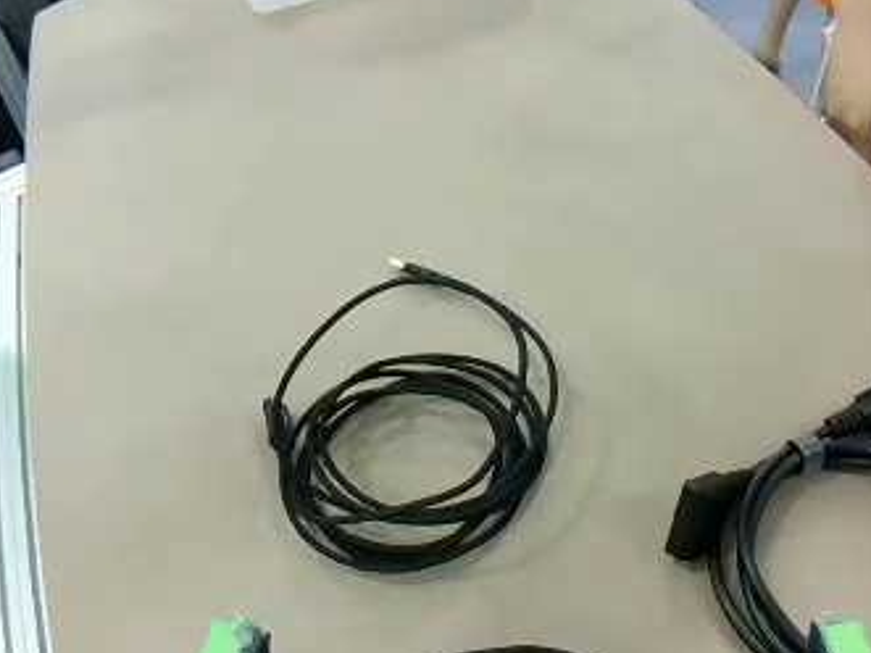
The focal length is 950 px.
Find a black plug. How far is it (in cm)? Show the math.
Position in the image: (706, 498)
Opposite edges: (678, 559), (721, 472)
Span in the image = √((721 − 678)² + (559 − 472)²) = 97 px
Physical span ≈ 4.8 cm
Depth = focal length × physical span / span in the image = 950 × 4.8 / 97 = 47.0 cm
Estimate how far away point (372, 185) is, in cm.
66.9
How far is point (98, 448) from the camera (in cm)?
54.9
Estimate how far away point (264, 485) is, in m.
0.520
